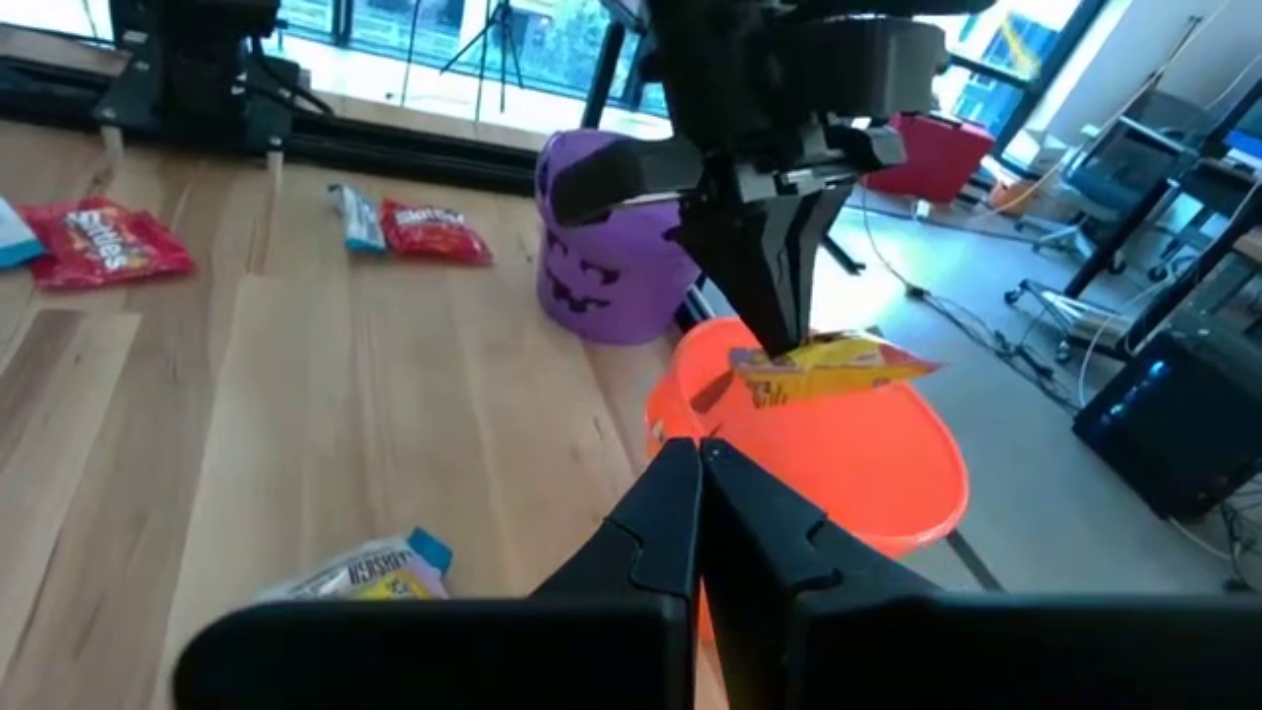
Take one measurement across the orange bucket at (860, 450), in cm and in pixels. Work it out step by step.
True span ≈ 14.2 cm
Opposite edges: (666, 372), (968, 500)
Apparent span = √((968 − 666)² + (500 − 372)²) = 328 px
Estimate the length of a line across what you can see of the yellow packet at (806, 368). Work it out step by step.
True span ≈ 6.6 cm
Opposite edges: (743, 379), (908, 352)
Apparent span = √((908 − 743)² + (379 − 352)²) = 167 px
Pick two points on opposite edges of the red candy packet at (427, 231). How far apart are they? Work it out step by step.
True span ≈ 7.4 cm
Opposite edges: (384, 225), (481, 240)
Apparent span = √((481 − 384)² + (240 − 225)²) = 98 px
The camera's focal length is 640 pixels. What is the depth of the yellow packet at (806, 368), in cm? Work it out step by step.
Depth = focal length × true span ÷ apparent span = 640 × 6.6 ÷ 167 = 25.3 cm
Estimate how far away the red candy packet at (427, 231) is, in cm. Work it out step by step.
Depth = focal length × true span ÷ apparent span = 640 × 7.4 ÷ 98 = 48.3 cm
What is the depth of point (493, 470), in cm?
35.8
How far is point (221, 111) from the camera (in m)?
0.509
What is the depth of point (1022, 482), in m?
2.088
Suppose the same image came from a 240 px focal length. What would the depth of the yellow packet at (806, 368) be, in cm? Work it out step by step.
Depth = focal length × true span ÷ apparent span = 240 × 6.6 ÷ 167 = 9.5 cm
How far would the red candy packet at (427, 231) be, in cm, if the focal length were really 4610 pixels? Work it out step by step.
Depth = focal length × true span ÷ apparent span = 4610 × 7.4 ÷ 98 = 348.1 cm
